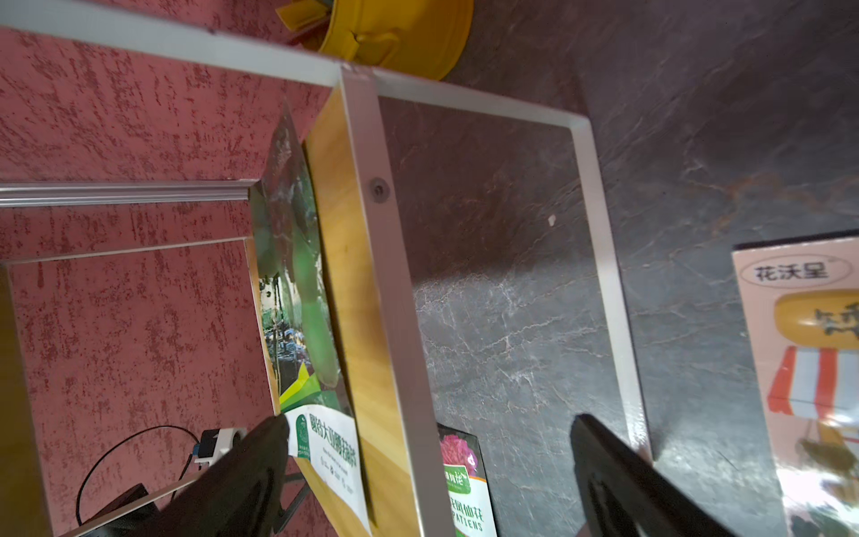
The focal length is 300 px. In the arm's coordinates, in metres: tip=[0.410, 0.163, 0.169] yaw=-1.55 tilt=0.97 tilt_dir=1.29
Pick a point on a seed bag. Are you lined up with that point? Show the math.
Seed bag: at (297, 297)
Spot straight below the gripper: (426, 434)
Error right in the image ≈ -0.095 m
Error up in the image ≈ 0.019 m
Image right, in the arm's axes = (cos(yaw), sin(yaw)) = (cos(-1.55), sin(-1.55)) = (0.021, -1.000)
Image up, in the arm's axes = (-sin(yaw), cos(yaw)) = (1.000, 0.021)
Move = error right · image right + error up · image up = -0.095 · (0.021, -1.000) + 0.019 · (1.000, 0.021) = (0.017, 0.095) m
New position = tip + move = (0.410, 0.163) + (0.017, 0.095) = (0.427, 0.258) m
Distance to move = √(0.017² + 0.095²) = 0.097 m
Lined up (within 0.02 m)? 0.097 ≥ 0.02, so no
